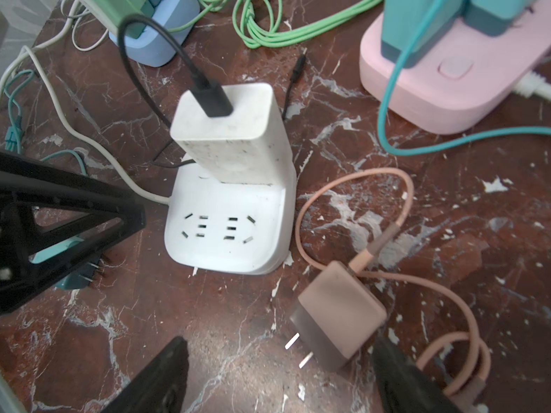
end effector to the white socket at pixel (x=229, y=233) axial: 8 cm
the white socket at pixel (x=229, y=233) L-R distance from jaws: 3 cm left
